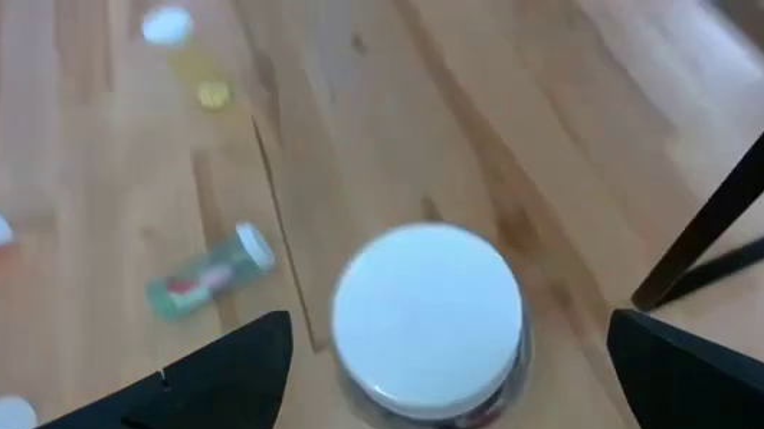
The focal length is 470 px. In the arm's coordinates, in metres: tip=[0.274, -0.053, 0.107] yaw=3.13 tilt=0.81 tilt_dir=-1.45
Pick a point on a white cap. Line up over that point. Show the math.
White cap: pixel (428, 317)
Going straight down, the gripper lands at: (465, 351)
Gap right in the picture ≈ -0.010 m
Gap up in the picture ≈ 0.010 m
Picture right, in the arm's axes = (cos(yaw), sin(yaw)) = (cos(3.13), sin(3.13)) = (-1.000, 0.012)
Picture up, in the arm's axes = (-sin(yaw), cos(yaw)) = (-0.012, -1.000)
Move = gap right × picture right + gap up × picture up = -0.010 × (-1.000, 0.012) + 0.010 × (-0.012, -1.000) = (0.010, -0.010) m
Target = tip + move = (0.274, -0.053) + (0.010, -0.010) = (0.284, -0.063) m
Length of the move = √(0.010² + (-0.010)²) = 0.014 m
Lined up already (within 0.02 m)? 0.014 < 0.02, so yes
